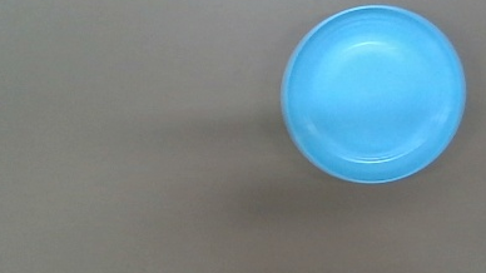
### How wide is the blue plate, so I know how far to open the claw in cm?
19.9 cm.

### What's the z-distance of the blue plate from the camera in cm?
54.9 cm.

